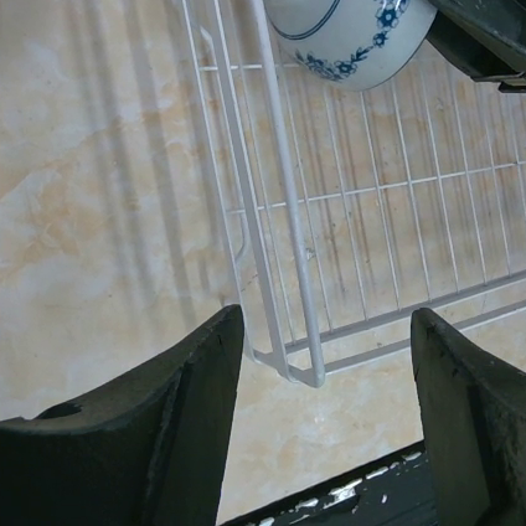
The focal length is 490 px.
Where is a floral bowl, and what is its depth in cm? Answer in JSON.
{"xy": [347, 19], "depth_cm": 22.2}
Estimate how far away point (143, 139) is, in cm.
30.5
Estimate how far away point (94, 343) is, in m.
0.29
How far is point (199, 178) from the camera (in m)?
0.32
